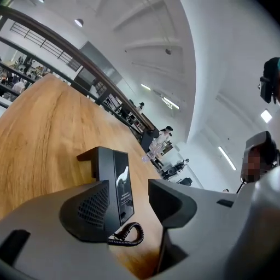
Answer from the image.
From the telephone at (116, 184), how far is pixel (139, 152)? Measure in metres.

approximately 0.551 m

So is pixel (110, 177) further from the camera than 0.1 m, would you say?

yes

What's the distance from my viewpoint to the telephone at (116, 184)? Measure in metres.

approximately 0.165 m

